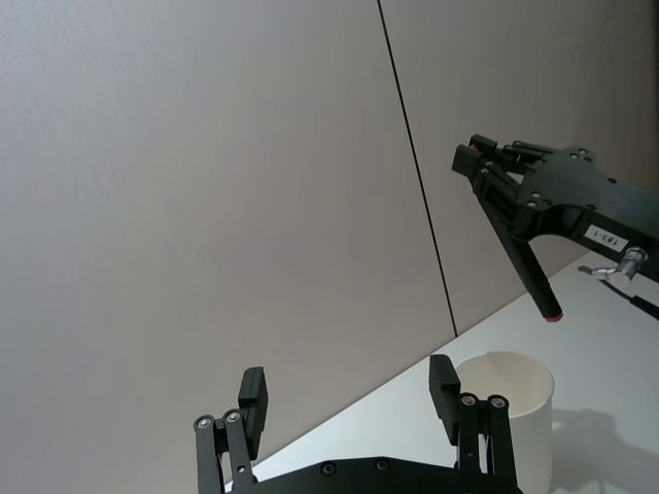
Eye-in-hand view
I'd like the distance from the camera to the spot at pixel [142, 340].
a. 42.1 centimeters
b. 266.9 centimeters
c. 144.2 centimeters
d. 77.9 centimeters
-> a
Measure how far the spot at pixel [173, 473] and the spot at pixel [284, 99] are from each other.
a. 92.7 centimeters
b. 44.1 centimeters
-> b
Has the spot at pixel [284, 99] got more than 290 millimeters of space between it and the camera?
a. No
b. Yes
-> b
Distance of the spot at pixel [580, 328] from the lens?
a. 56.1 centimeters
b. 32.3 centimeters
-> a
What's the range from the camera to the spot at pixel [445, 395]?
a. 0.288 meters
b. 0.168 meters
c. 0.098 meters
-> b
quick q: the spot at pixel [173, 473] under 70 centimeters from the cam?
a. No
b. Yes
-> b
